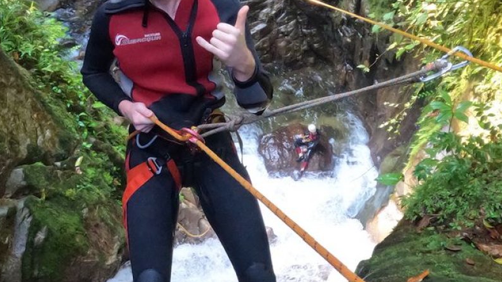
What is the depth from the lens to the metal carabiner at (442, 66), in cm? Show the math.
Edges: (420, 81), (469, 50)
Actual size across the view ≈ 28.1 cm
Size in pixels = √((469 - 420)² + (81 - 50)²) = 58 px
Focal length ≈ 620 px
Depth = focal length · actual size / size in pixels = 620 · 28.1 / 58 = 300.4 cm
